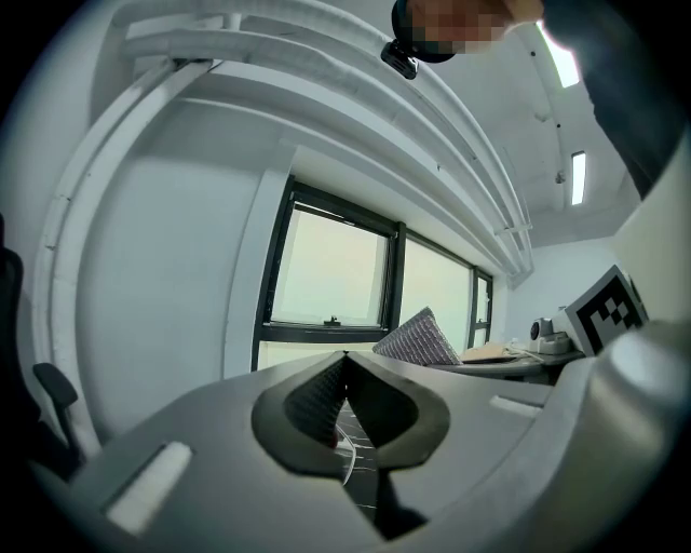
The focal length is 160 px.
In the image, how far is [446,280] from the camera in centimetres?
166.0

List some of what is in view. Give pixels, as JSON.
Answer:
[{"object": "scrubber", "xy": [418, 340]}]

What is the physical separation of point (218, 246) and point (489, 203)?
178.5cm

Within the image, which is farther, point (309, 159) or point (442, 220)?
point (442, 220)

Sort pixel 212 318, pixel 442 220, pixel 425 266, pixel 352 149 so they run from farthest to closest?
pixel 425 266 → pixel 442 220 → pixel 352 149 → pixel 212 318

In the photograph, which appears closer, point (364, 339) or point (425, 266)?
point (364, 339)

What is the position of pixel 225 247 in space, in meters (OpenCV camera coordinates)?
(-0.423, -0.095, 0.500)

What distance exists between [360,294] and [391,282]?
257 millimetres

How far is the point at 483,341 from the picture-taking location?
2140mm

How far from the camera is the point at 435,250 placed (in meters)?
1.539

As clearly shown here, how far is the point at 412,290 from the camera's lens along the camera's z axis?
137.4 cm

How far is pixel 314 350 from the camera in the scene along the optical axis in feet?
3.102

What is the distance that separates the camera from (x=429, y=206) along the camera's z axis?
1062 mm

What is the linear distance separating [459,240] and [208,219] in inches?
70.76

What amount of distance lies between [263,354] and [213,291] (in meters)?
0.511

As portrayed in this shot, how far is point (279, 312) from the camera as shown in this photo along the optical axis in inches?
34.98

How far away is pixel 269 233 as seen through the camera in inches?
22.02

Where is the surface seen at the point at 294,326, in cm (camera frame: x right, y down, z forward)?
(-27.8, 29.1, 86.1)
